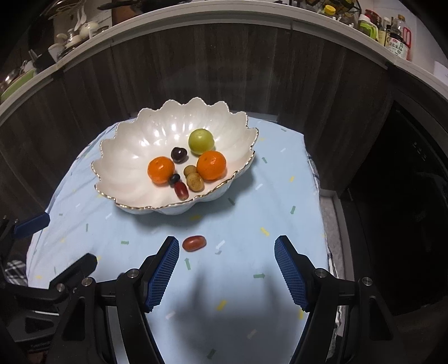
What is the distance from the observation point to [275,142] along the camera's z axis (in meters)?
0.346

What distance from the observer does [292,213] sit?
24.0 centimetres

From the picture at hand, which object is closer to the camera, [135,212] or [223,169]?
[135,212]

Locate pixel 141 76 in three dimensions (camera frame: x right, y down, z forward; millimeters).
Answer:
(-296, -404, 450)

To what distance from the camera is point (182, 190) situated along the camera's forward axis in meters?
0.248

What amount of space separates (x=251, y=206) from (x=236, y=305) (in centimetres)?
13.9

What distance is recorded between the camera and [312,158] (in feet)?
2.108

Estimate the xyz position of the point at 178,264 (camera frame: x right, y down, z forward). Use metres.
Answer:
(-0.061, 0.091, 0.200)

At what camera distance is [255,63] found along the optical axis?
0.397 metres

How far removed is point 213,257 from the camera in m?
0.207

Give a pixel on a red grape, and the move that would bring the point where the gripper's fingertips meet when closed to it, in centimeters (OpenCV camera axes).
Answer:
(194, 242), offset (-4.2, 2.7, 7.9)

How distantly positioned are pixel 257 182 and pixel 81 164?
1.357 feet

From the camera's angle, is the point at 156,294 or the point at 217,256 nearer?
the point at 156,294

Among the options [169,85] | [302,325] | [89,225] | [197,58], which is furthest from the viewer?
[169,85]

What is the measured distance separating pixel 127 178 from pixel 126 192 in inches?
1.63

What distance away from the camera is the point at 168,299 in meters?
0.171

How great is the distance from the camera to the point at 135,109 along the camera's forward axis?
559mm

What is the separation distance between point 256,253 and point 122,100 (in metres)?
0.709
